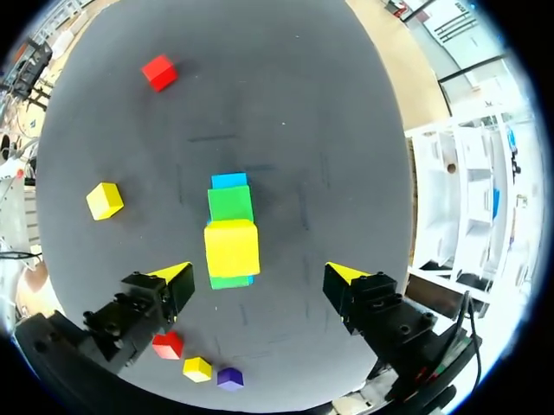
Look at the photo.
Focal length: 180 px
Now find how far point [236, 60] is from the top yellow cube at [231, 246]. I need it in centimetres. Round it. 22 cm
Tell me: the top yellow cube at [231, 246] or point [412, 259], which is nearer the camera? the top yellow cube at [231, 246]
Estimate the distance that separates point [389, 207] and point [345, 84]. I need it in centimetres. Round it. 19 cm
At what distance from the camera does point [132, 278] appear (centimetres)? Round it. 6 cm
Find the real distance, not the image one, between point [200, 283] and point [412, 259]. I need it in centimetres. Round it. 166 cm
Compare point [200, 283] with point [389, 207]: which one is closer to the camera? point [200, 283]
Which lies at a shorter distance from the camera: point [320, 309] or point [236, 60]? point [236, 60]
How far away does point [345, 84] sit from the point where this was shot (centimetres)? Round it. 21 cm
